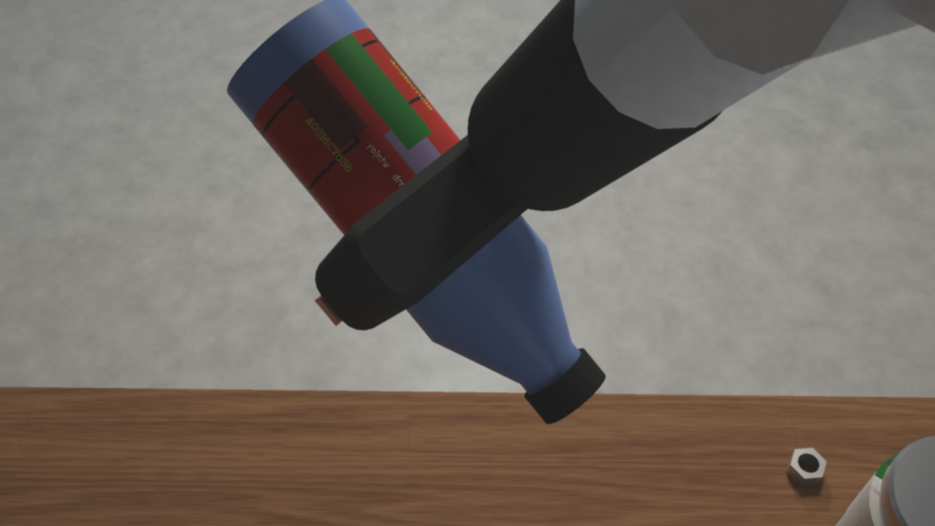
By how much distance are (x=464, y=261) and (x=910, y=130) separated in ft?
6.464

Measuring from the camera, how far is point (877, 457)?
23.29 inches

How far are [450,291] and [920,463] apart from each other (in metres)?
0.275

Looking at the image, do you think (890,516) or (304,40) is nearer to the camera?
(304,40)

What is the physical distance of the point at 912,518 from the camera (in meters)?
0.452

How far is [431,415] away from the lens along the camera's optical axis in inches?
23.99

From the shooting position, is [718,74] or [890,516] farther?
[890,516]

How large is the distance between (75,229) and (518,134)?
1.761 meters

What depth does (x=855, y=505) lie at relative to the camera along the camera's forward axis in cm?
50.3

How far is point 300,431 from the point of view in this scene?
0.602 meters

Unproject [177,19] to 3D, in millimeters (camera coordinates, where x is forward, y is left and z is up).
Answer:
(2199, 664, 559)

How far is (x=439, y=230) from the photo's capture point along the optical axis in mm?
256

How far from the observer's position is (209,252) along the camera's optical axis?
1.785 metres

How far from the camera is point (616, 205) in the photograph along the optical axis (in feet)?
6.089

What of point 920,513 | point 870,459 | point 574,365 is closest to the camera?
point 574,365

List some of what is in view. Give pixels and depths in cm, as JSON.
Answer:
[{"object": "bottle", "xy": [372, 150], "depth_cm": 33.8}]

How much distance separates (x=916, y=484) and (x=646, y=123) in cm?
34.8

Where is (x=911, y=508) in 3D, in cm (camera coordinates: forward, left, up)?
(45.5, -21.1, -11.6)
